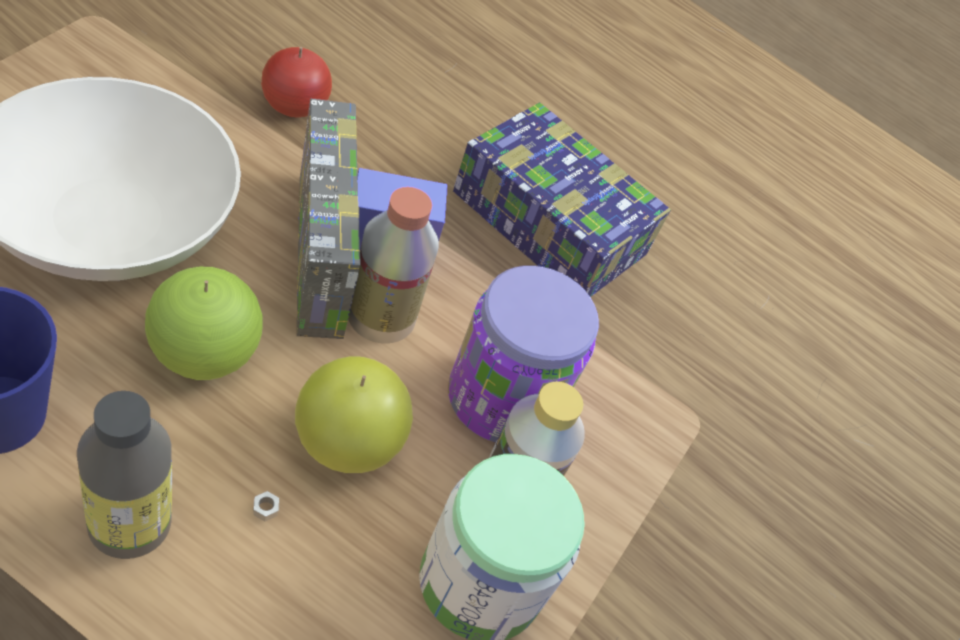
Length of the straight line joining the bottle at x=125, y=477 and the spot at pixel x=890, y=606? Give it in mm. Just the number.
554
What's the camera depth reading for the bottle at x=125, y=477? Give it in mm. Just the number.
589
please estimate depth for the jar at x=520, y=345
Give it in mm. Just the number.
696
Which is more close to camera, the box at x=559, y=198 or the spot at pixel x=485, y=112?
box at x=559, y=198
Who's farther from the camera here, the spot at pixel x=327, y=407 or the spot at pixel x=82, y=140?
spot at pixel x=82, y=140
What's the distance from my viewpoint to the spot at pixel x=493, y=182? Give it in mm. Just the number.
887
What depth would a depth sensor at the camera report for the spot at pixel x=432, y=49? Give it in mm. Just the number.
1046
